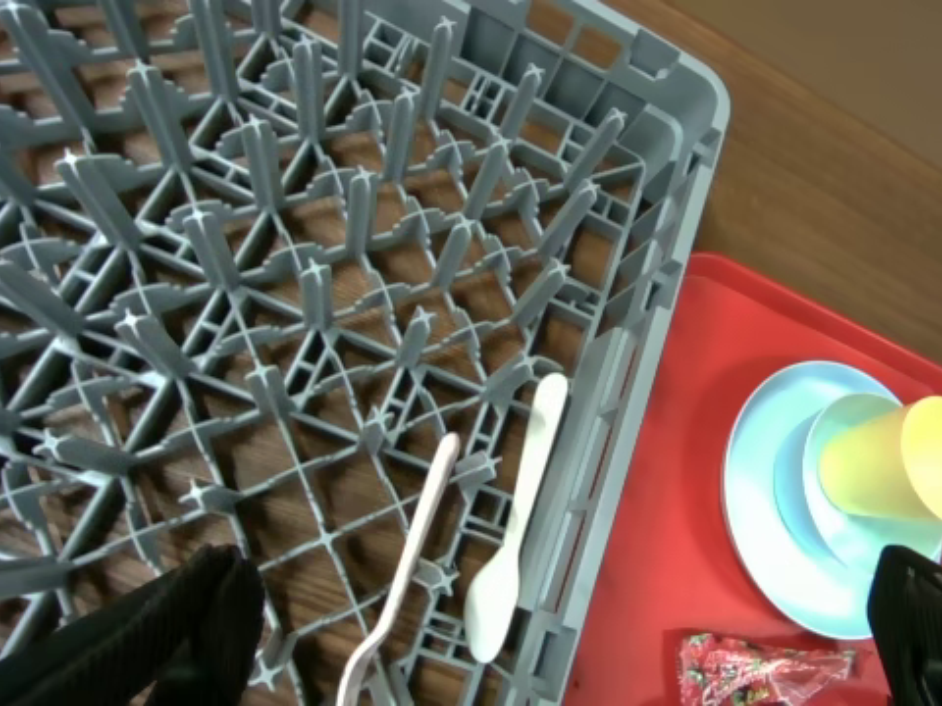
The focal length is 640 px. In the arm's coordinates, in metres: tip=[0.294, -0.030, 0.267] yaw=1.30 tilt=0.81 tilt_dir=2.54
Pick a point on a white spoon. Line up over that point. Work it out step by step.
White spoon: pixel (523, 520)
Spot straight below the gripper: (398, 556)
Error right in the image ≈ 0.063 m
Error up in the image ≈ 0.020 m
Image right, in the arm's axes = (cos(yaw), sin(yaw)) = (cos(1.30), sin(1.30)) = (0.267, 0.964)
Image up, in the arm's axes = (-sin(yaw), cos(yaw)) = (-0.964, 0.267)
Move = error right · image right + error up · image up = 0.063 · (0.267, 0.964) + 0.020 · (-0.964, 0.267) = (-0.002, 0.066) m
Target = tip + move = (0.294, -0.030) + (-0.002, 0.066) = (0.292, 0.036) m
Distance to move = √((-0.002)² + 0.066²) = 0.066 m
Lined up before moving (within 0.02 m)? 0.066 ≥ 0.02, so no
